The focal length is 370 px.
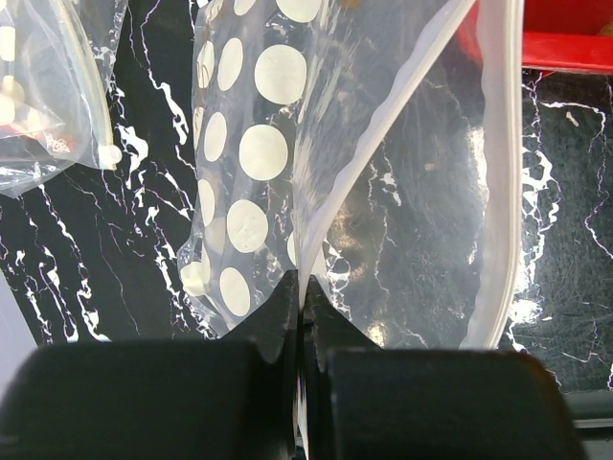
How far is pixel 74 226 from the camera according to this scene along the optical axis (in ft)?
1.238

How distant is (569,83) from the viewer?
0.768 ft

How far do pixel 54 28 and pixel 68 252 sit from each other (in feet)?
0.695

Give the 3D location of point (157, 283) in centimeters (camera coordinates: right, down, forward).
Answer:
(-14.7, 4.9, 36.5)

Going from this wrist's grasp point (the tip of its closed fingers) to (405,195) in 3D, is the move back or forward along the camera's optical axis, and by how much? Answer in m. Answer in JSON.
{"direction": "forward", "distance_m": 0.121}

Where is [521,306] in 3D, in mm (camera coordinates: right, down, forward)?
(159, 54, 276)

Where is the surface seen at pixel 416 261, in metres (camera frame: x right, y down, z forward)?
(0.081, 0.021, 0.280)

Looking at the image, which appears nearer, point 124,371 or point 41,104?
point 124,371

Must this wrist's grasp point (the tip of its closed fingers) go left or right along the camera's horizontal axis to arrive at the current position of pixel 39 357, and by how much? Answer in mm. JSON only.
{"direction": "left", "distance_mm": 23}

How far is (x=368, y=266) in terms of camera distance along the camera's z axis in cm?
29.5

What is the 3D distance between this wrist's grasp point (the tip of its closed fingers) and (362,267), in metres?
0.154

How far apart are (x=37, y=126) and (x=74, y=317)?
210 millimetres

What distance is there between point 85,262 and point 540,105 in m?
0.424

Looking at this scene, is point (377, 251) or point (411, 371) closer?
point (411, 371)

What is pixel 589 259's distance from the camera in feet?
0.838

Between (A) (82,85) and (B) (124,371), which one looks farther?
(A) (82,85)

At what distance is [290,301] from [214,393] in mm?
80

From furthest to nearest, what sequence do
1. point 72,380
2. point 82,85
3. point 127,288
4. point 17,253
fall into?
1. point 17,253
2. point 127,288
3. point 82,85
4. point 72,380

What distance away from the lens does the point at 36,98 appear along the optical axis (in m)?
0.317

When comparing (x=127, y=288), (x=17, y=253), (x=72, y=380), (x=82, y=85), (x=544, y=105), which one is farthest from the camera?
(x=17, y=253)

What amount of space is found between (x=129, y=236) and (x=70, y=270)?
0.309ft

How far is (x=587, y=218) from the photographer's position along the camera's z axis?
0.250 meters

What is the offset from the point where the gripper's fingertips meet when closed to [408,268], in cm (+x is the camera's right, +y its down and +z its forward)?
(7.8, 0.8, 13.5)

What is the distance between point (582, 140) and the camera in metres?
0.240

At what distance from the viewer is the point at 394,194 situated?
0.897 feet

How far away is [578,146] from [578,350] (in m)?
0.148

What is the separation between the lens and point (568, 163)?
245 mm
